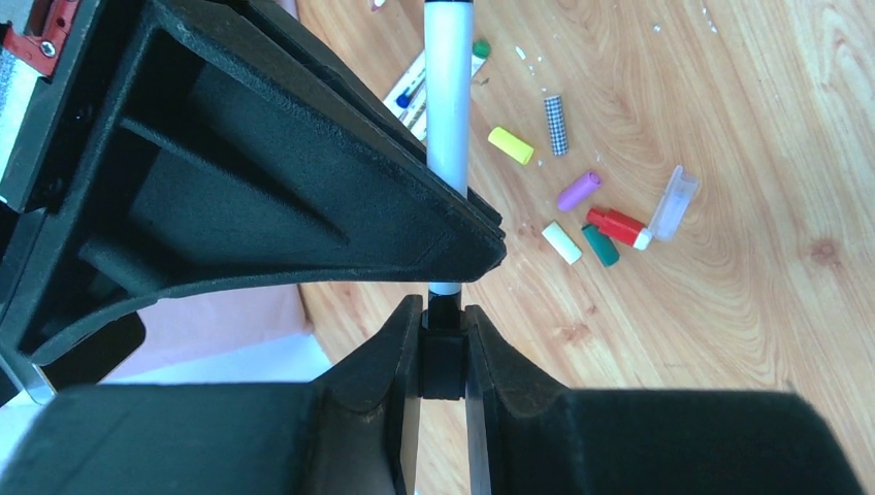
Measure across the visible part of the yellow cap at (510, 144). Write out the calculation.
True size ≈ 3.2 cm
Endpoints: (491, 131), (529, 157)
Size in pixels = sqrt((529 - 491)^2 + (157 - 131)^2) = 46 px
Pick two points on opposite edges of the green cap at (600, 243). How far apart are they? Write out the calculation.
True size ≈ 3.1 cm
Endpoints: (589, 224), (613, 264)
Size in pixels = sqrt((613 - 589)^2 + (264 - 224)^2) = 47 px
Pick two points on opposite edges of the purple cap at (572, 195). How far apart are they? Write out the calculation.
True size ≈ 3.2 cm
Endpoints: (558, 207), (598, 175)
Size in pixels = sqrt((598 - 558)^2 + (207 - 175)^2) = 51 px
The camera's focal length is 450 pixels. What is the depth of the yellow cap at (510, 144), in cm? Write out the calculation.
Distance from the camera = focal length * true size / size in pixels = 450 * 3.2 / 46 = 31.3 cm
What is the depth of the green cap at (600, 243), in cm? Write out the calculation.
Distance from the camera = focal length * true size / size in pixels = 450 * 3.1 / 47 = 29.7 cm
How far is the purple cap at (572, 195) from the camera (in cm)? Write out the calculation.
Distance from the camera = focal length * true size / size in pixels = 450 * 3.2 / 51 = 28.2 cm
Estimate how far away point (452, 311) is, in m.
0.12
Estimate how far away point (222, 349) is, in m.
0.55
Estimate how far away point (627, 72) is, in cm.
24.2
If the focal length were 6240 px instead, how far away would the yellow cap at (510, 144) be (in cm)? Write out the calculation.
Distance from the camera = focal length * true size / size in pixels = 6240 * 3.2 / 46 = 434.1 cm
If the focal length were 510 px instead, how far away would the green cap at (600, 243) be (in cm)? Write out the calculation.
Distance from the camera = focal length * true size / size in pixels = 510 * 3.1 / 47 = 33.6 cm
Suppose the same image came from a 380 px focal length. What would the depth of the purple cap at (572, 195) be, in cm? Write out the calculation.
Distance from the camera = focal length * true size / size in pixels = 380 * 3.2 / 51 = 23.8 cm
